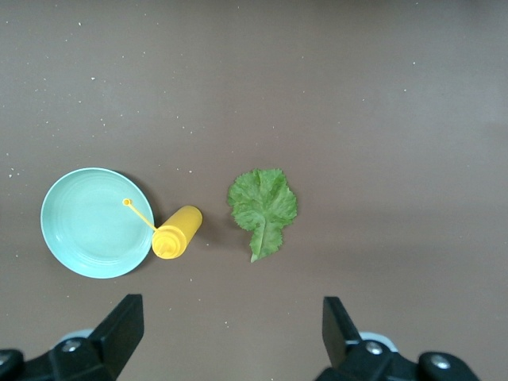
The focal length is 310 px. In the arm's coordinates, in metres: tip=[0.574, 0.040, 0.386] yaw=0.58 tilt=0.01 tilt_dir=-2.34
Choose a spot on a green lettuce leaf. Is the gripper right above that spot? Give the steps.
Green lettuce leaf: at (263, 209)
Spot straight below the gripper: (250, 200)
Offset right in the image ≈ 0.023 m
Offset up in the image ≈ -0.015 m
Image right, in the arm's axes = (cos(yaw), sin(yaw)) = (cos(0.58), sin(0.58)) = (0.836, 0.548)
Image up, in the arm's axes = (-sin(yaw), cos(yaw)) = (-0.548, 0.836)
Move = offset right × image right + offset up × image up = 0.023 × (0.836, 0.548) + (-0.015) × (-0.548, 0.836) = (0.027, 0.000) m
Goal = tip + move = (0.574, 0.040) + (0.027, 0.000) = (0.601, 0.040) m
Length of the move = √(0.027² + 0.000²) = 0.027 m
Lined up (within 0.02 m)? 0.027 ≥ 0.02, so no
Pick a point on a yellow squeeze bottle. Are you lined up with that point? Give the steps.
Yellow squeeze bottle: at (178, 232)
Spot straight below the gripper: (250, 200)
Offset right in the image ≈ -0.094 m
Offset up in the image ≈ -0.025 m
Image right, in the arm's axes = (cos(yaw), sin(yaw)) = (cos(0.58), sin(0.58)) = (0.836, 0.548)
Image up, in the arm's axes = (-sin(yaw), cos(yaw)) = (-0.548, 0.836)
Move = offset right × image right + offset up × image up = -0.094 × (0.836, 0.548) + (-0.025) × (-0.548, 0.836) = (-0.065, -0.072) m
Goal = tip + move = (0.574, 0.040) + (-0.065, -0.072) = (0.509, -0.032) m
Length of the move = √((-0.065)² + (-0.072)²) = 0.097 m
Lined up (within 0.02 m)? 0.097 ≥ 0.02, so no
